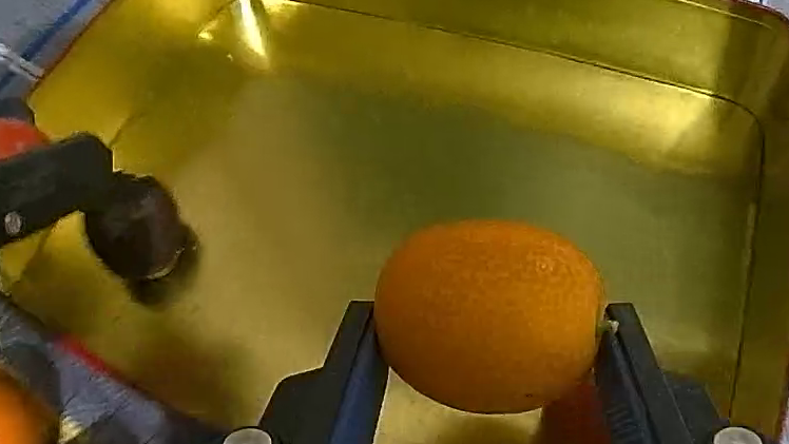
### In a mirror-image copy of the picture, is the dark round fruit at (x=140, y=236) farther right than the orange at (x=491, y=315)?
yes

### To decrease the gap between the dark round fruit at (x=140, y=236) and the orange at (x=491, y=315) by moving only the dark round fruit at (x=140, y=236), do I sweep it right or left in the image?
right

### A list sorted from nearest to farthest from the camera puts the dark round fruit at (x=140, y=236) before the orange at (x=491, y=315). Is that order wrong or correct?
wrong

